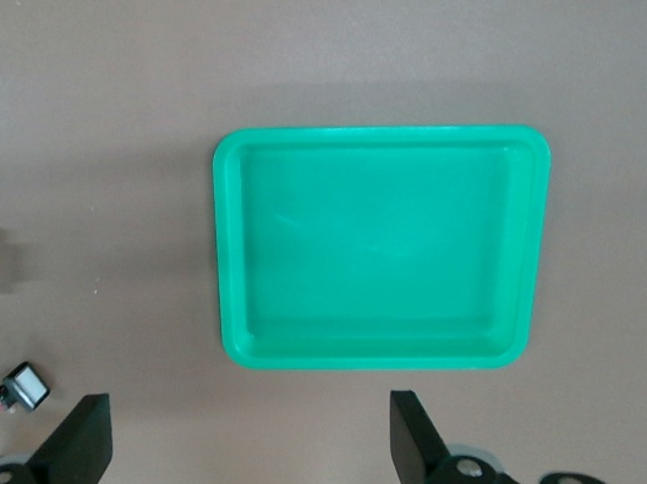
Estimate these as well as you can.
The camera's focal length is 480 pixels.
**Question:** Is the tray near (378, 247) located on the left relative to the gripper in this image?
**Answer:** no

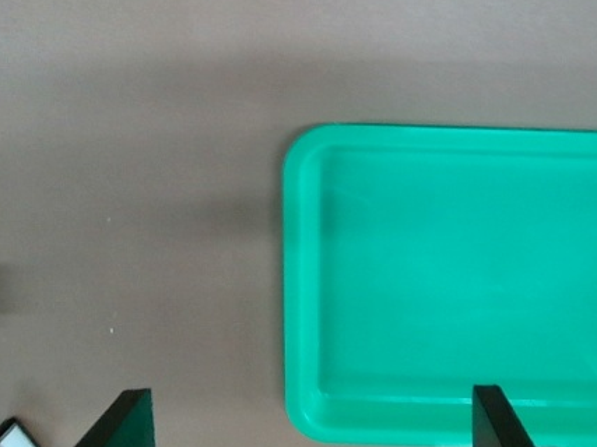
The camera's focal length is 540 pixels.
**Question:** Is the tray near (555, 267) located on the left relative to the gripper in this image?
**Answer:** no

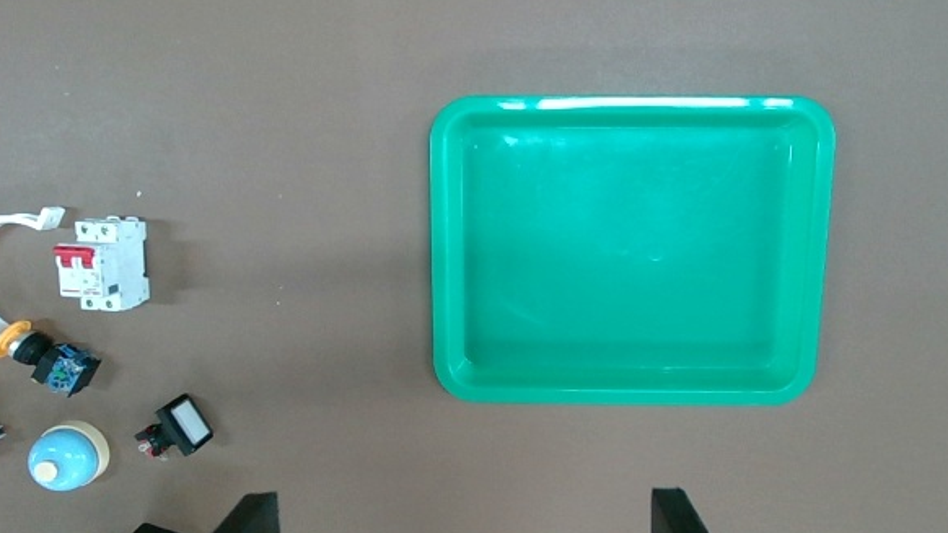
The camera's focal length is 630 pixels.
**Question:** Is the tray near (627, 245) located on the left relative to the gripper in this image?
**Answer:** no

